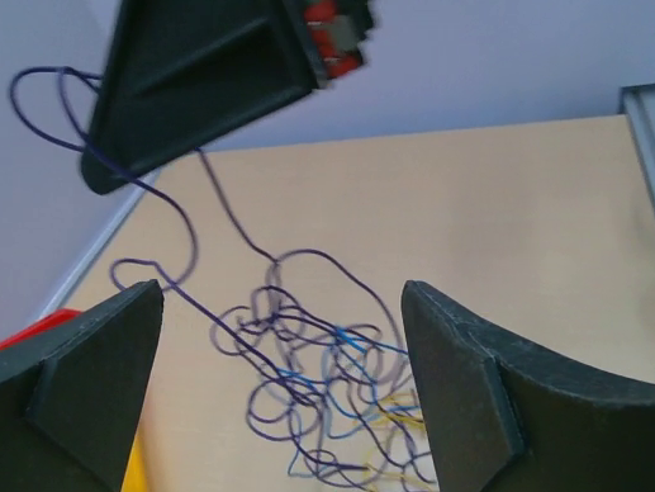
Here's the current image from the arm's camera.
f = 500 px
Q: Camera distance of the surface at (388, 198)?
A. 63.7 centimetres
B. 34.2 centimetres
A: A. 63.7 centimetres
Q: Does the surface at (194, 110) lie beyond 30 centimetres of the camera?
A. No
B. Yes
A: A. No
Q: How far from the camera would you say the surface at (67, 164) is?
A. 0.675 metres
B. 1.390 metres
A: A. 0.675 metres
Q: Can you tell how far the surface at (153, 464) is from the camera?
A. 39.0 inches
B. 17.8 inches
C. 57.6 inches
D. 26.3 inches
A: B. 17.8 inches
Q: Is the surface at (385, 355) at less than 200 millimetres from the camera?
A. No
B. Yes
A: A. No
